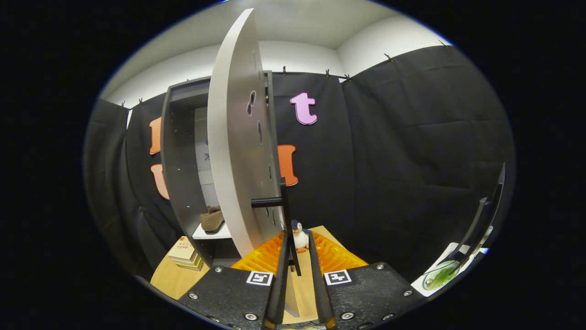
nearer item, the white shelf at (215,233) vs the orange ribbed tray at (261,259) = The orange ribbed tray.
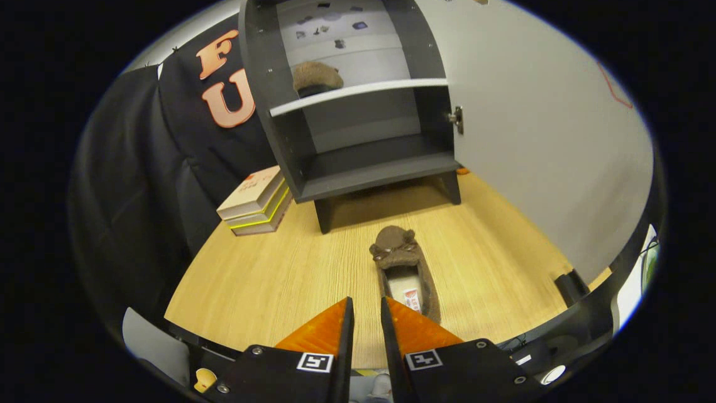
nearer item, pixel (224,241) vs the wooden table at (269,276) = The wooden table at (269,276).
